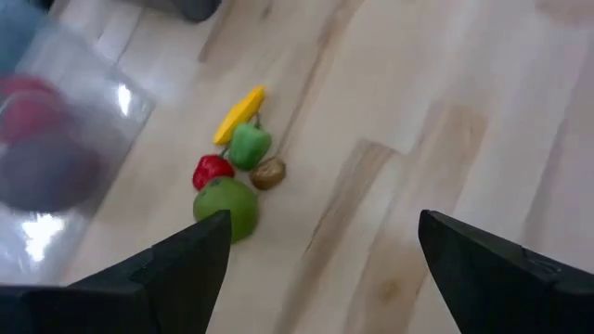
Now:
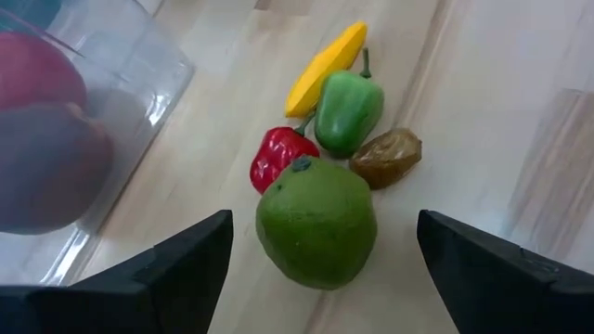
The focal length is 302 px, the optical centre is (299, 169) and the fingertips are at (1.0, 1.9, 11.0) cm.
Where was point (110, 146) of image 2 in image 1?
[97, 157]
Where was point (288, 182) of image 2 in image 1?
[208, 191]
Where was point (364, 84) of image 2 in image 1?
[254, 133]
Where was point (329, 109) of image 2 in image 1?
[235, 146]
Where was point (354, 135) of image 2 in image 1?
[250, 160]
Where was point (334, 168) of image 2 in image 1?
[233, 184]
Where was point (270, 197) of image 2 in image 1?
[199, 198]
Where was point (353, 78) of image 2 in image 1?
[248, 129]
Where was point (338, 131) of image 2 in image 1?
[240, 158]
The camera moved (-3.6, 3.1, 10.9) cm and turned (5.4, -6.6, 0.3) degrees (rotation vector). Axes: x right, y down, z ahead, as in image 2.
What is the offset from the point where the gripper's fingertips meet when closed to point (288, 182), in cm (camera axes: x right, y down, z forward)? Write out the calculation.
In image 1: (208, 191)
Lens distortion: small
Without the rotation = (208, 191) rotated by (-5.4, 6.6, -0.3) degrees = (244, 219)
Shift in x = 244 - 288 = -44 px
Pixels from centre = 244 - 299 = -55 px
Depth = (focal length × move right - pixels from centre × move ahead) / shift = (302 × (-3.6) - (-55) × 10.9) / (-44) = (-1087.2 - (-599.5)) / (-44) = -487.7 / (-44) = 11.1 cm
Right of the camera = (x - centre x) × depth / focal length = (288 - 299) × 11.1 / 302 = -0.4 cm
Down from the camera = (y - centre y) × depth / focal length = (182 - 169) × 11.1 / 302 = 0.5 cm
From the fingertips = (right, down, depth) - fingertips = (-0.4, 0.5, 11.1) - (1.0, 1.9, 11.0) = (-1.4, -1.4, 0.1) cm
Between the fingers? maybe
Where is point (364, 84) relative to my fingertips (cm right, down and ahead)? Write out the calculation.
In image 1: (254, 133)
Lens distortion: small
Without the rotation = (254, 133) rotated by (-5.4, 6.6, -0.3) degrees = (289, 162)
Shift in y = 162 - 84 = 78 px
Pixels from centre = 162 - 169 = -7 px
Depth = (focal length × move down - pixels from centre × move ahead) / shift = (302 × 3.1 - (-7) × 10.9) / 78 = (936.2 - (-76.3)) / 78 = 1012.5 / 78 = 13.0 cm
Right of the camera = (x - centre x) × depth / focal length = (364 - 299) × 13.0 / 302 = 2.8 cm
Down from the camera = (y - centre y) × depth / focal length = (84 - 169) × 13.0 / 302 = -3.7 cm
From the fingertips = (right, down, depth) - fingertips = (2.8, -3.7, 13.0) - (1.0, 1.9, 11.0) = (1.8, -5.6, 2.0) cm
Between the fingers? no
